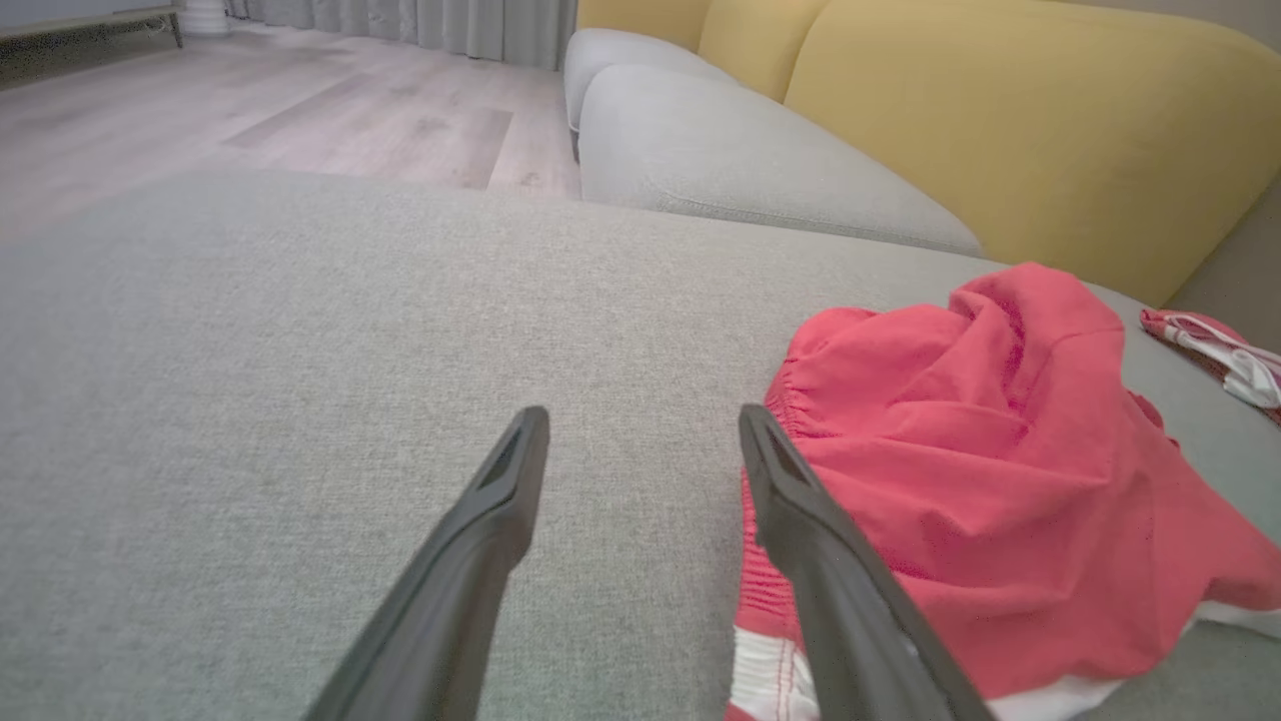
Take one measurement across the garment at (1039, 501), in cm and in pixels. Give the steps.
True size ≈ 16.5 cm
Edge pixels: (905, 309), (1153, 664)
Apparent size = √((1153 − 905)² + (664 − 309)²) = 433 px
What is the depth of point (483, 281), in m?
0.272
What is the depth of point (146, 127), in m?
1.300
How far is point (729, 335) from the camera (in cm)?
27.2
